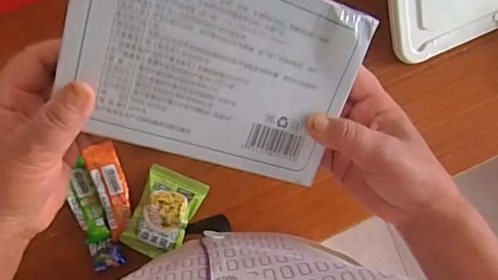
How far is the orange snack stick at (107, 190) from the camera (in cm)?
51.8
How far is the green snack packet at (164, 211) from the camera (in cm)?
52.0
